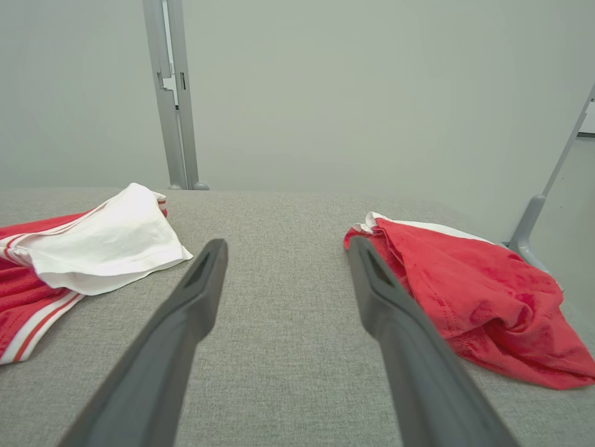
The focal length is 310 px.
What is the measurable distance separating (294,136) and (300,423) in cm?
65.7

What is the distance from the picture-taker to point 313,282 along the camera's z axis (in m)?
0.290

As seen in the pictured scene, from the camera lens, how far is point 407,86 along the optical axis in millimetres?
714

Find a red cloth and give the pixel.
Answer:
(475,298)

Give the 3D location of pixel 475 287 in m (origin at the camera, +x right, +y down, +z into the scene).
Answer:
(0.128, 0.046, 0.227)

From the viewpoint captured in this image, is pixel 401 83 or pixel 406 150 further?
pixel 406 150

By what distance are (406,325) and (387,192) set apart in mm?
814

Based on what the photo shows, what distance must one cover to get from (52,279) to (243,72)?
1.947 feet

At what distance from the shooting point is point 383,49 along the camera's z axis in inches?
26.35

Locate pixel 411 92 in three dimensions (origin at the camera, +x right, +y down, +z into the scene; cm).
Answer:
(26.4, -30.3, 72.1)

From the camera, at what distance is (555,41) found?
0.686 metres

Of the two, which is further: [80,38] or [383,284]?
[80,38]

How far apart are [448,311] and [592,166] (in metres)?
3.448

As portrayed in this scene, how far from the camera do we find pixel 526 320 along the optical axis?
8.58 inches

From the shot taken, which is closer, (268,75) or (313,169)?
(268,75)

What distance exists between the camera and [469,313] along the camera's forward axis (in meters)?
0.214

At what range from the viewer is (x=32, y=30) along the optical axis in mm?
572

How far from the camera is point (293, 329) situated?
9.54 inches
